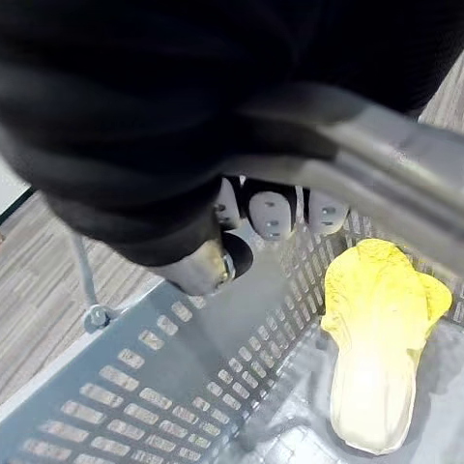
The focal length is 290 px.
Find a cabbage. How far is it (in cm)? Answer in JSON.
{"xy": [376, 328], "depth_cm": 26.1}
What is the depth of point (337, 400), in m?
0.257
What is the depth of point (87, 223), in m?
0.063
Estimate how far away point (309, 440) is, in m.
0.277
